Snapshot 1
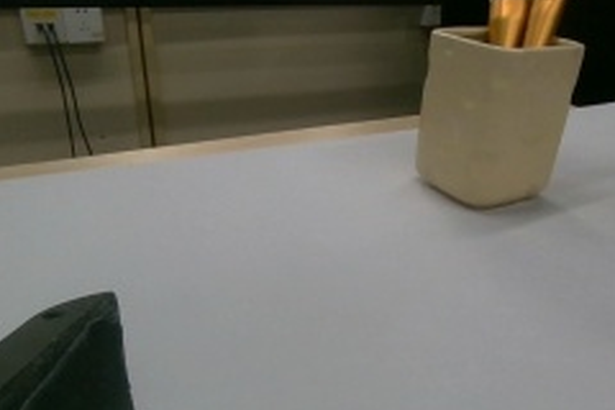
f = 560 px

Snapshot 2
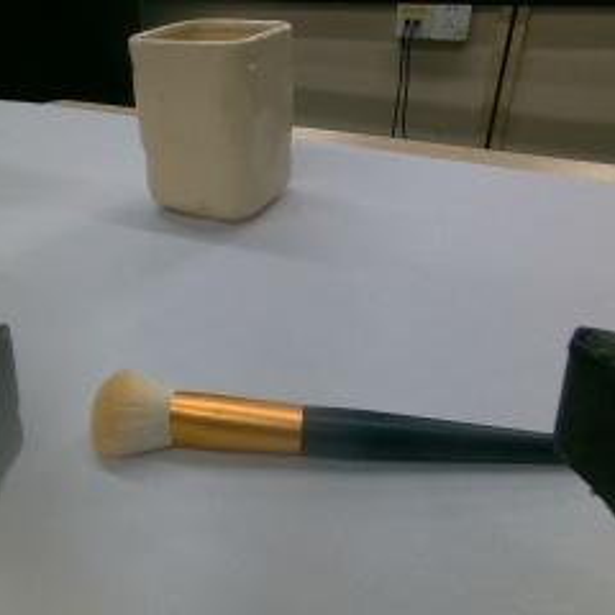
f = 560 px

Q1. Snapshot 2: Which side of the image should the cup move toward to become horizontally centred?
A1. right

